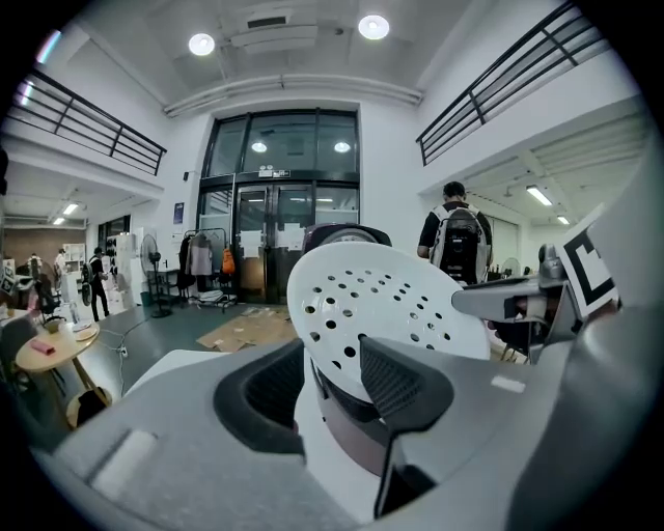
[request] What is the depth value of pixel [365, 122]?
A. 4.4 m
B. 2.6 m
[reply] B.
[request] What's farther from the viewpoint: pixel [425, 167] or the tray @ [384, 307]?
A. pixel [425, 167]
B. the tray @ [384, 307]
[reply] A.
[request] Find the distance between pixel [213, 281] and the camera.
A. 2.1 m
B. 3.0 m
[reply] B.
[request] Tell me which of pixel [382, 315] and pixel [254, 337] is more distant from the lens.
A. pixel [382, 315]
B. pixel [254, 337]
[reply] B.
[request] Range to pixel [362, 120]?
A. 1.2 m
B. 2.5 m
C. 12.0 m
D. 5.5 m
[reply] B.
[request] In three-dimensional space, how far apart are pixel [382, 315] and pixel [362, 120]?
A. 2.7 m
B. 3.9 m
C. 1.9 m
D. 5.6 m
[reply] B.
[request] Estimate the distance between the camera and pixel [264, 276].
A. 3.0 m
B. 6.0 m
C. 8.4 m
D. 4.2 m
[reply] A.
